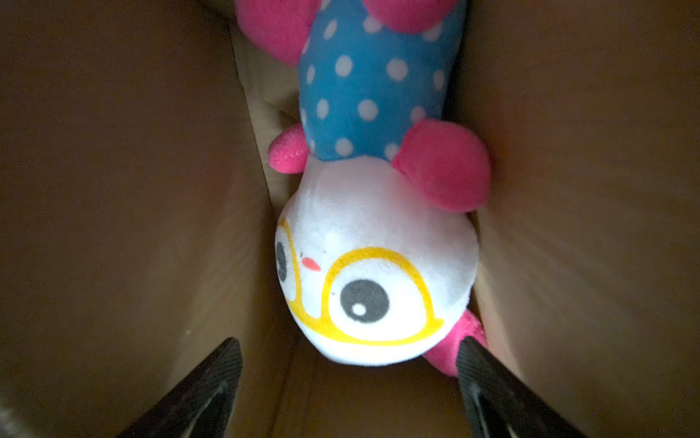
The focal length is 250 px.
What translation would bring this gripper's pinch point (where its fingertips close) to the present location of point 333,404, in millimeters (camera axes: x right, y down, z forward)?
(-7, 67, 67)

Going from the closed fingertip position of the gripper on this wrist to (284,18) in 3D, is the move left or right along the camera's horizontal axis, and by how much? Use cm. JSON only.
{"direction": "left", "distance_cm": 2.5}

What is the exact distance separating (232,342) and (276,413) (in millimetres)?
103

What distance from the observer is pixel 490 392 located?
0.240 feet

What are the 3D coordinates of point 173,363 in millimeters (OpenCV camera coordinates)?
(-66, 54, 94)

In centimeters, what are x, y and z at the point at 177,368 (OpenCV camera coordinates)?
(-6.5, 5.7, 9.5)

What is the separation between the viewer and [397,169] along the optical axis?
0.098 m

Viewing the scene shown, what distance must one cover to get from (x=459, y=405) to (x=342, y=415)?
2.81 inches

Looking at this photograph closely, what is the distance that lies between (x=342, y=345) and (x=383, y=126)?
0.093 metres

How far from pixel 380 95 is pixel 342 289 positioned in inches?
2.91

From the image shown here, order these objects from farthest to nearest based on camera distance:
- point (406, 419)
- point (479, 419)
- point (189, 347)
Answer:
point (406, 419), point (189, 347), point (479, 419)

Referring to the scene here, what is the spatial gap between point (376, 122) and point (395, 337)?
8.5cm

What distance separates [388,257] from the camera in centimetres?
9.6

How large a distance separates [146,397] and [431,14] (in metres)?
0.156

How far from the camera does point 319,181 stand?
105mm

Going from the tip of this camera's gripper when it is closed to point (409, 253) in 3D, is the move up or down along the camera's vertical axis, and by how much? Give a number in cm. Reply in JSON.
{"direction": "up", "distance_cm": 3.6}

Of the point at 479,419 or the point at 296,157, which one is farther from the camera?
the point at 296,157

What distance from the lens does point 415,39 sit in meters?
0.088

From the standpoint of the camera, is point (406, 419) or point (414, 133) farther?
point (406, 419)

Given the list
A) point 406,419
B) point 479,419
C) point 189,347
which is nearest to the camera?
point 479,419

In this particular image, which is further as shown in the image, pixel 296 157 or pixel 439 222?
pixel 296 157

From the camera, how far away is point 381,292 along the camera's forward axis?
10.0 centimetres

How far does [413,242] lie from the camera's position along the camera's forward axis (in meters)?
0.095

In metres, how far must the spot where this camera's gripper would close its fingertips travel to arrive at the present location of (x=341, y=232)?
0.043

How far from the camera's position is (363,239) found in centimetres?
9.6

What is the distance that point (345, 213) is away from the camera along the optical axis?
9.8 cm

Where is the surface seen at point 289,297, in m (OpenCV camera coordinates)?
(-0.029, 0.041, 0.127)
